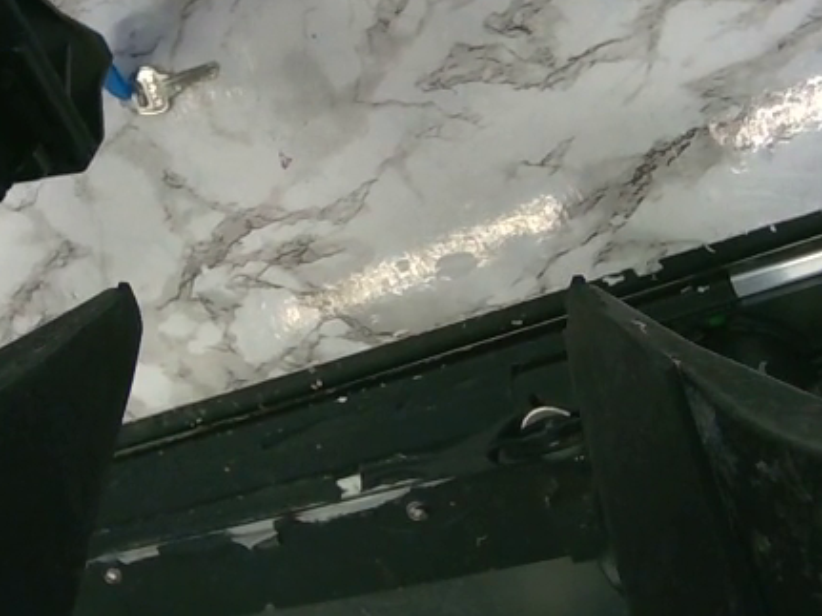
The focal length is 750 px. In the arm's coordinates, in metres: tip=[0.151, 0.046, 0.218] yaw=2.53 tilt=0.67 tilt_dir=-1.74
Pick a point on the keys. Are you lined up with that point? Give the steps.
Keys: pixel (147, 84)
Where the gripper would land if it went straight down: (517, 131)
Gap right in the image ≈ -0.193 m
Gap up in the image ≈ 0.017 m
Image right, in the arm's axes = (cos(yaw), sin(yaw)) = (cos(2.53), sin(2.53)) = (-0.819, 0.574)
Image up, in the arm's axes = (-sin(yaw), cos(yaw)) = (-0.574, -0.819)
Move = gap right × image right + gap up × image up = -0.193 × (-0.819, 0.574) + 0.017 × (-0.574, -0.819) = (0.148, -0.125) m
Target = tip + move = (0.151, 0.046) + (0.148, -0.125) = (0.299, -0.079) m
Length of the move = √(0.148² + (-0.125)²) = 0.194 m
Lined up (within 0.02 m)? 0.194 ≥ 0.02, so no
